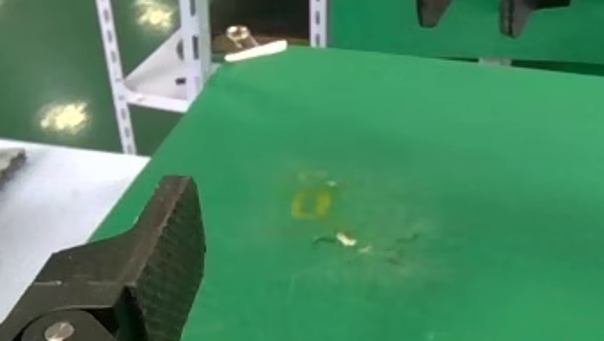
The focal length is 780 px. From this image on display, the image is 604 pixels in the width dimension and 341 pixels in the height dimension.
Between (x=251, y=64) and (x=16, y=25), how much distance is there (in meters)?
2.14

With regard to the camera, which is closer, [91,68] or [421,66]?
[421,66]

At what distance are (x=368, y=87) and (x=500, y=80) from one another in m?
0.15

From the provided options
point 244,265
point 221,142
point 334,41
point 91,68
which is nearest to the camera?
point 244,265

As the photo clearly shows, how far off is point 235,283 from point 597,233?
29.7 centimetres

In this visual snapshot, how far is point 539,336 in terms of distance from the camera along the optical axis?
53.1cm

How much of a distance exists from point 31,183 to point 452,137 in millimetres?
465

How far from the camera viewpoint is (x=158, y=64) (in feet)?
5.93

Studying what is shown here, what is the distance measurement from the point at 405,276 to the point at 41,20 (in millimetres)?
2488

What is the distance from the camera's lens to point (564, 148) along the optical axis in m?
0.72

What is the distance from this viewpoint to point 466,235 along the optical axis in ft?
2.04

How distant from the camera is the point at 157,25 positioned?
2656 mm

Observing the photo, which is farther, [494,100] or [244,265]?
[494,100]

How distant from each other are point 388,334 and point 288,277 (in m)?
0.09

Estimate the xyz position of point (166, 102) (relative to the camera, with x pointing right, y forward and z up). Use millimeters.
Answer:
(-281, 1673, 146)

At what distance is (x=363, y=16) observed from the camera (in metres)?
1.33

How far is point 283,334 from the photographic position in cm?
54.0

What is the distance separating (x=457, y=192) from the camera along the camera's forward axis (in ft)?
2.20

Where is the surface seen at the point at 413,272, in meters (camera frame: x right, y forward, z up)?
(0.086, 0.588, -0.078)

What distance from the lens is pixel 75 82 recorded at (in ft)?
7.96

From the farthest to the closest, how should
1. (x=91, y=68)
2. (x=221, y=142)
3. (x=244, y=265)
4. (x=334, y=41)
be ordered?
(x=91, y=68) > (x=334, y=41) > (x=221, y=142) > (x=244, y=265)

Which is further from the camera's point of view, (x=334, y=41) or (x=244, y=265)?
(x=334, y=41)

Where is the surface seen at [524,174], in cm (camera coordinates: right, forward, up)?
(20.4, 68.9, -0.4)
